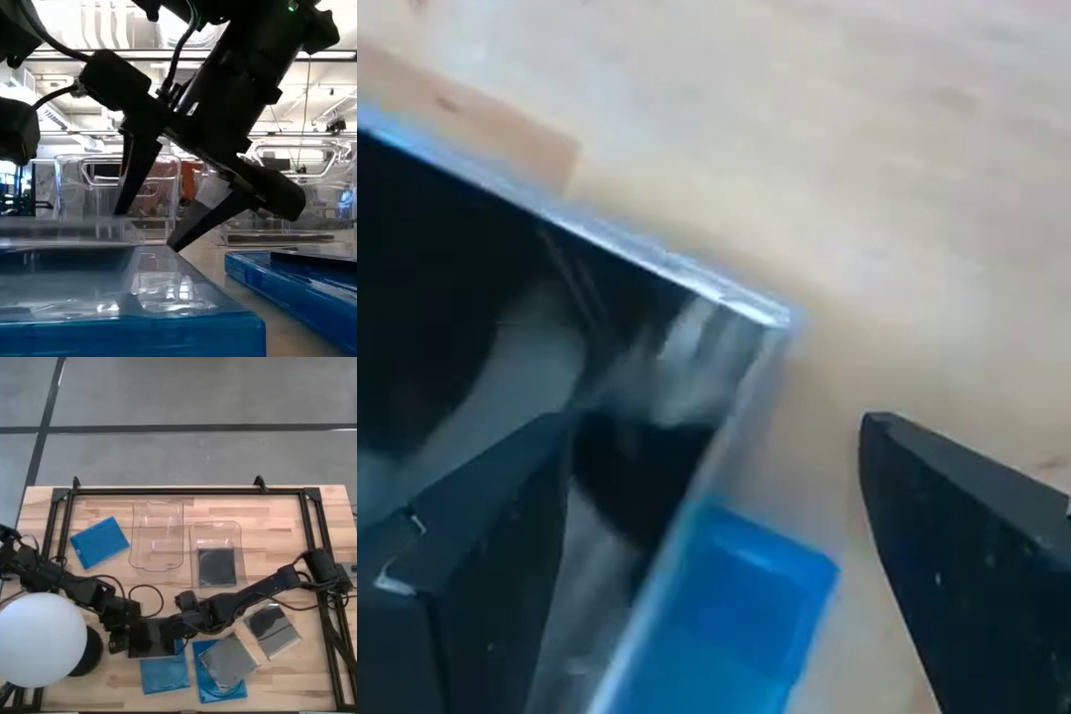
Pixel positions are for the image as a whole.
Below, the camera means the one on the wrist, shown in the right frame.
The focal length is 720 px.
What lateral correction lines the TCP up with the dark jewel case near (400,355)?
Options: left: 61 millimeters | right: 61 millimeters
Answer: left: 61 millimeters
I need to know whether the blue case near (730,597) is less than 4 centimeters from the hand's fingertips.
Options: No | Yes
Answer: Yes
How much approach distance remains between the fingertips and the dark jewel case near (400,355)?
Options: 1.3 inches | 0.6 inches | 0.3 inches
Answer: 1.3 inches
